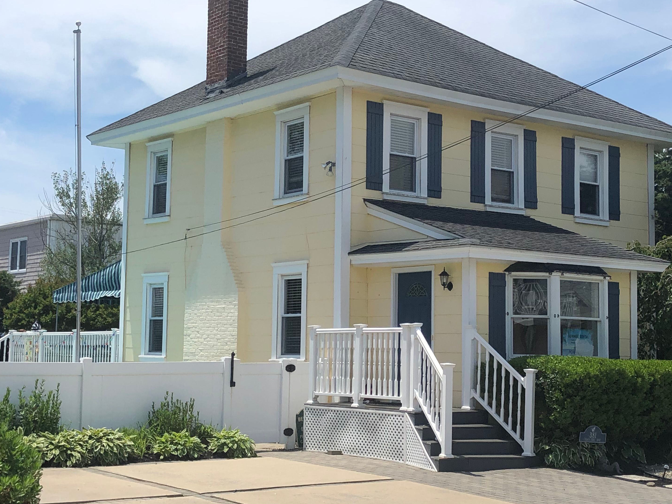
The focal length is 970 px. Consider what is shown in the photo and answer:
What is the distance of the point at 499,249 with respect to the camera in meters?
15.1

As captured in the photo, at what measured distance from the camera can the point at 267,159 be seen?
18859mm

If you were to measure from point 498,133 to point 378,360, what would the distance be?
6.31 m

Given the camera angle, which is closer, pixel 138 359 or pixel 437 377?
pixel 437 377

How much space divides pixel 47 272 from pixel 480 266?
24.5m

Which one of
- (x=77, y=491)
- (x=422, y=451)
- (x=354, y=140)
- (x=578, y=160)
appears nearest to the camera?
(x=77, y=491)

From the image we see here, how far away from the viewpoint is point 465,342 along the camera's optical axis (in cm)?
1498

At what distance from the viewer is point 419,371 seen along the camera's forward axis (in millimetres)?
14228

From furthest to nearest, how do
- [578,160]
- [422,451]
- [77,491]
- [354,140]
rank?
[578,160] → [354,140] → [422,451] → [77,491]

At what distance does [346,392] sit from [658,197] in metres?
9.98

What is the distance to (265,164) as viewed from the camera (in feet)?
62.1

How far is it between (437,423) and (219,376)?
3935 millimetres

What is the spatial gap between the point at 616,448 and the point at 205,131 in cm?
1065

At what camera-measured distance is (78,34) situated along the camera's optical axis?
2022 cm

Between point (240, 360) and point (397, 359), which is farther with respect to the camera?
point (240, 360)

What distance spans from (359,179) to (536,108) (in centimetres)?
404

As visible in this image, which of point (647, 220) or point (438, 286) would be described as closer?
point (438, 286)

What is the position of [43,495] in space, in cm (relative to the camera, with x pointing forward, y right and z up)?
(1055, -314, -263)

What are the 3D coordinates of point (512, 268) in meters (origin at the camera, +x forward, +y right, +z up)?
(15.74, 2.89, -0.27)

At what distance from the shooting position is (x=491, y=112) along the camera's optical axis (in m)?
18.9

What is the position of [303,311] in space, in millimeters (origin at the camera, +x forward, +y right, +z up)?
(17784, -597, -1082)

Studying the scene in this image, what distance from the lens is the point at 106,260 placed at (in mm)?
34701

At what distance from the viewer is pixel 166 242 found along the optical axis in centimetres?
2118
